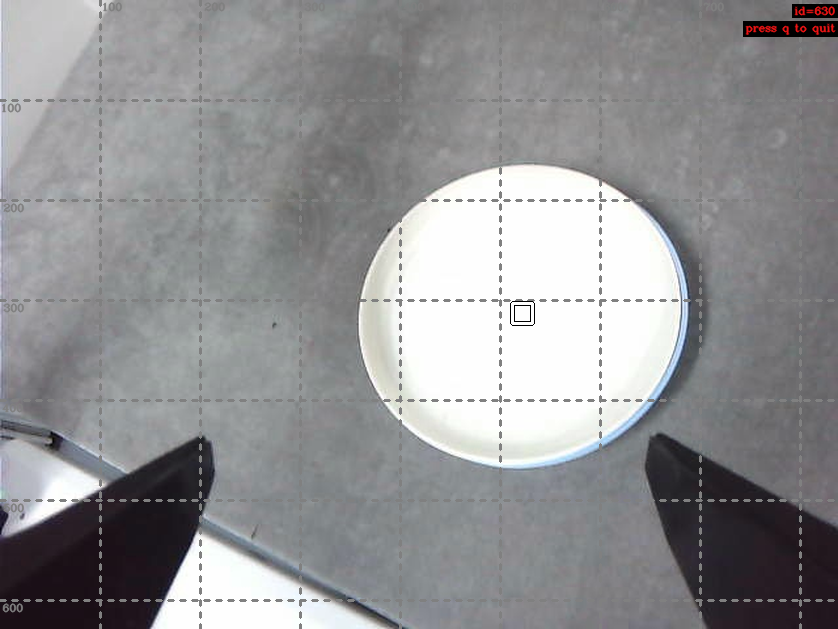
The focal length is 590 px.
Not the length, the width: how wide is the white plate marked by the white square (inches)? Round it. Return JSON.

{"result_in": 8}

